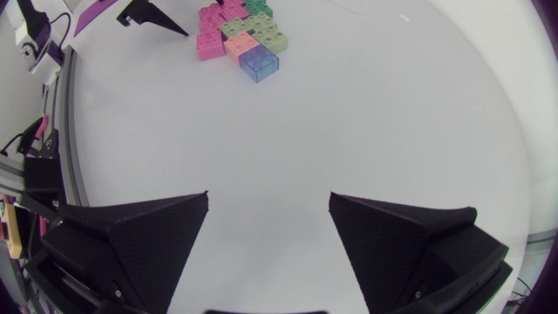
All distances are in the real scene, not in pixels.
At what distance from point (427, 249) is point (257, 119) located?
176mm

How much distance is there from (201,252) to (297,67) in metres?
0.22

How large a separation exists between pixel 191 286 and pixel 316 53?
0.29 meters

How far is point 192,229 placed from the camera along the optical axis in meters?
0.08

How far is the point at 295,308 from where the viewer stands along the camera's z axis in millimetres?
137

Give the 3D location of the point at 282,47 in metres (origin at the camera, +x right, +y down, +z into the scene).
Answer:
(0.014, -0.119, 0.215)

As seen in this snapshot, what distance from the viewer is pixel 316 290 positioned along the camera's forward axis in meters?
0.14

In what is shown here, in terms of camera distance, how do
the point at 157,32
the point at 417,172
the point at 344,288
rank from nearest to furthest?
1. the point at 344,288
2. the point at 417,172
3. the point at 157,32

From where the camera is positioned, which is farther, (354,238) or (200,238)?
(200,238)

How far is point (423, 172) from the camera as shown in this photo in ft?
0.58

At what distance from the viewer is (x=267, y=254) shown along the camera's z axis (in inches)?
6.10

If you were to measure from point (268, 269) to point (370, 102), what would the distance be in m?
0.20

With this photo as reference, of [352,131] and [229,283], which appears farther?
[352,131]

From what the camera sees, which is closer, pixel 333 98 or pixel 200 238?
pixel 200 238

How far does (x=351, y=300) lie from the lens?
138 millimetres

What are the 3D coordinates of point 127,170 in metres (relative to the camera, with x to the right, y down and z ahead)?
(-0.158, 0.026, 0.176)

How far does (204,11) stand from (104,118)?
20.3cm

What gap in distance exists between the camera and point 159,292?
0.160 feet

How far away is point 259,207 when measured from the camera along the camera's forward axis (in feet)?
0.55

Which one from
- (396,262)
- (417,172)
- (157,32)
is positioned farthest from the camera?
(157,32)

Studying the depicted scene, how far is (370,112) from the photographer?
19.6 cm

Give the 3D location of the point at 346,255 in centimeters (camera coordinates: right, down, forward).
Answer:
(6.9, 9.9, 15.3)

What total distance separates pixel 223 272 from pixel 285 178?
10.5 centimetres
